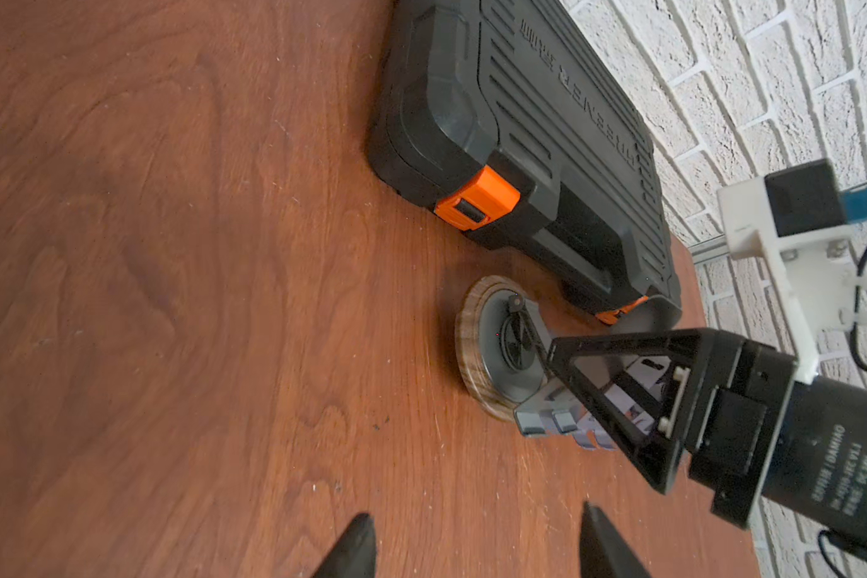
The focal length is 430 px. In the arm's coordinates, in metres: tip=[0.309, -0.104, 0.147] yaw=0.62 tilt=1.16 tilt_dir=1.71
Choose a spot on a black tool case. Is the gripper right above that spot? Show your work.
Black tool case: at (510, 139)
Going straight down, the gripper lands at: (244, 522)
Error right in the picture ≈ 0.086 m
Error up in the picture ≈ 0.208 m
Picture right, in the arm's axes = (cos(yaw), sin(yaw)) = (cos(0.62), sin(0.62)) = (0.814, 0.581)
Picture up, in the arm's axes = (-sin(yaw), cos(yaw)) = (-0.581, 0.814)
Move = error right * picture right + error up * picture up = 0.086 * (0.814, 0.581) + 0.208 * (-0.581, 0.814) = (-0.051, 0.219) m
Target = tip + move = (0.309, -0.104) + (-0.051, 0.219) = (0.258, 0.115) m
Distance to move = sqrt((-0.051)^2 + 0.219^2) = 0.225 m
Lined up (within 0.02 m)? 0.225 >= 0.02, so no
